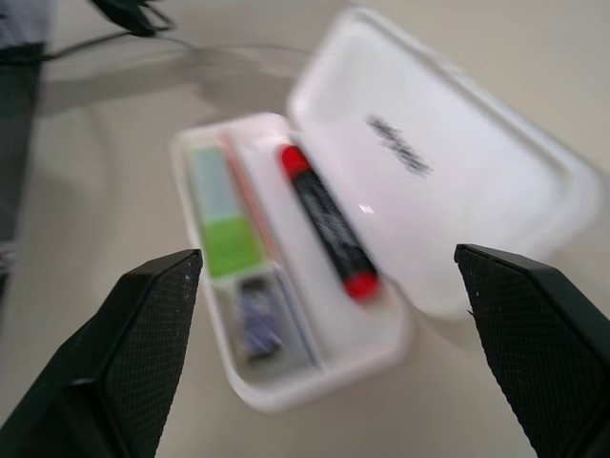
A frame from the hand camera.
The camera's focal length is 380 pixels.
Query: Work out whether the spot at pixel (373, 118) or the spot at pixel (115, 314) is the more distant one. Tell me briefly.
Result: Farther: the spot at pixel (373, 118)
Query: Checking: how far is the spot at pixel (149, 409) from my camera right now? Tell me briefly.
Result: That's 6.7 cm.
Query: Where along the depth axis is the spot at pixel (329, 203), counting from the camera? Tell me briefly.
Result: That's 23.1 cm.
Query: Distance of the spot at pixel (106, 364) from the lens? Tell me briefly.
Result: The depth is 5.5 cm.
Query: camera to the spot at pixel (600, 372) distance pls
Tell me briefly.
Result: The spot at pixel (600, 372) sits about 5.6 cm away.
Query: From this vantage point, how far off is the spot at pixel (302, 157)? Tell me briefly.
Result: The camera is 26.3 cm from the spot at pixel (302, 157).
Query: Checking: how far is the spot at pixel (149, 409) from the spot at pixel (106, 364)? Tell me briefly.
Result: I get 1.7 cm.
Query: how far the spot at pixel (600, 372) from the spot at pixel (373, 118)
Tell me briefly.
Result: Around 20.1 cm, point to point.
